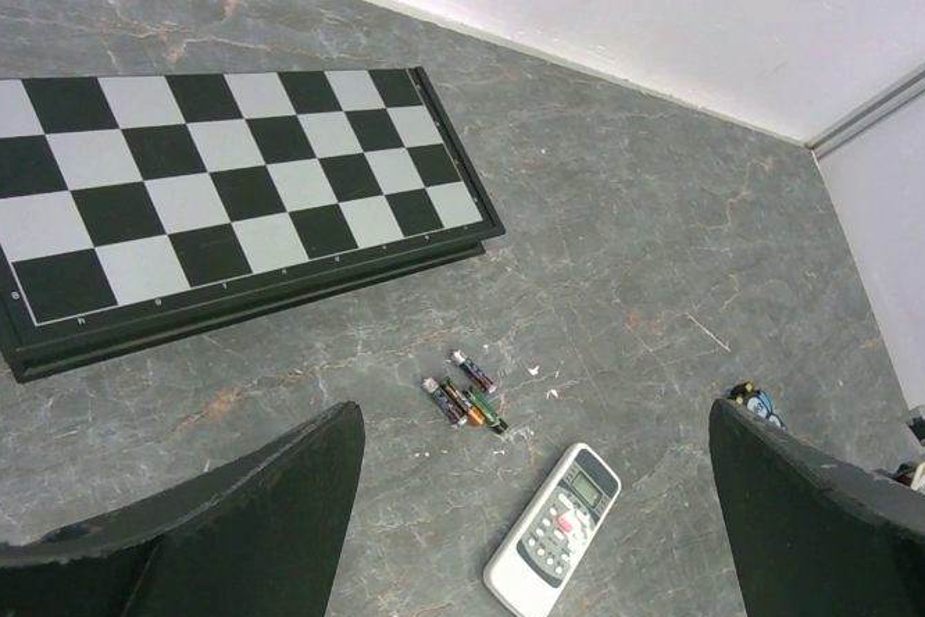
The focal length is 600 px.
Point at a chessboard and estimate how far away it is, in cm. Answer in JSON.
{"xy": [178, 202], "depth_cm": 35.1}
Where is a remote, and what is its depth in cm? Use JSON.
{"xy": [534, 563], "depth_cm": 41.6}
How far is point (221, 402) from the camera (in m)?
0.36
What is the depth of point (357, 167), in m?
0.43
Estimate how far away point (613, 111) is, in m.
0.68
